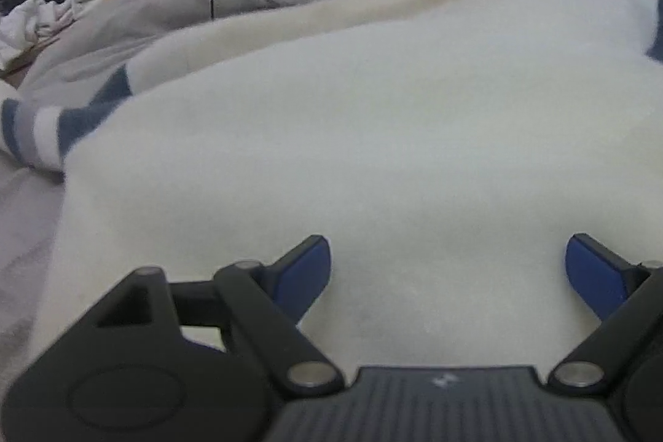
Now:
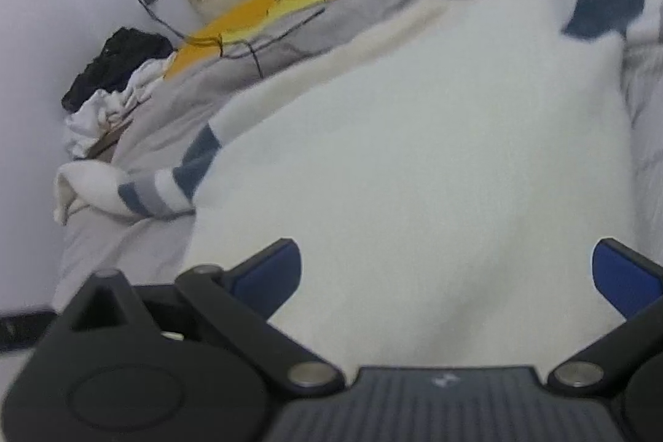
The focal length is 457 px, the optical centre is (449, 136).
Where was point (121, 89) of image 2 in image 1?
[60, 0]
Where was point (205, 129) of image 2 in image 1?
[121, 69]
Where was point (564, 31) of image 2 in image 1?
[649, 53]
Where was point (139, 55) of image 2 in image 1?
out of view
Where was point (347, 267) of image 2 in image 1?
hidden
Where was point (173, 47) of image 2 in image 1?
out of view
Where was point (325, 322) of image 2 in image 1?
out of view
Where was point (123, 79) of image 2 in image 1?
out of view
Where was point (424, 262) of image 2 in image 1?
hidden
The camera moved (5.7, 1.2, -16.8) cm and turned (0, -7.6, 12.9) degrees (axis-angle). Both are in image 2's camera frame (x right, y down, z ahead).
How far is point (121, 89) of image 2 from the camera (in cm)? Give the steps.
In image 1: (60, 0)
Lens distortion: too large to triangulate
Depth by eye ≈ 107.7 cm
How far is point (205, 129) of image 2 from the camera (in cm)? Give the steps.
In image 1: (121, 69)
Lens distortion: too large to triangulate
Depth by eye ≈ 57.1 cm
